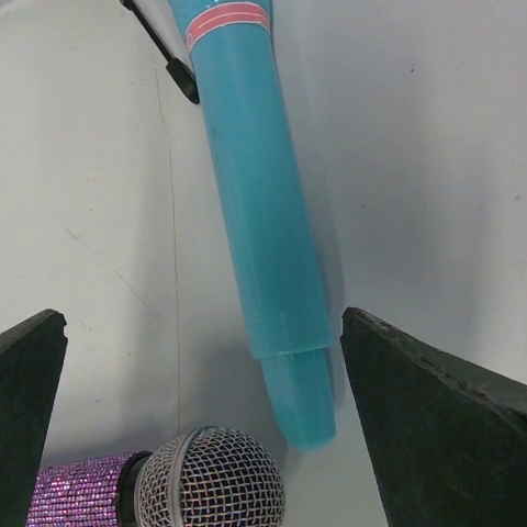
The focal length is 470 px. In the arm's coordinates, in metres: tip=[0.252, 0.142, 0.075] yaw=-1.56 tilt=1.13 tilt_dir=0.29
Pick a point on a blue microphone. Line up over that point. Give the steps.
Blue microphone: at (262, 220)
Spot straight below the gripper: (250, 323)
Gap right in the picture ≈ 0.007 m
Gap up in the picture ≈ 0.039 m
Picture right, in the arm's axes = (cos(yaw), sin(yaw)) = (cos(-1.56), sin(-1.56)) = (0.011, -1.000)
Picture up, in the arm's axes = (-sin(yaw), cos(yaw)) = (1.000, 0.011)
Move = gap right · picture right + gap up · picture up = 0.007 · (0.011, -1.000) + 0.039 · (1.000, 0.011) = (0.039, -0.007) m
New position = tip + move = (0.252, 0.142) + (0.039, -0.007) = (0.291, 0.135) m
Distance to move = √(0.039² + (-0.007)²) = 0.040 m
Lined up to begin with (within 0.02 m)? 0.040 ≥ 0.02, so no
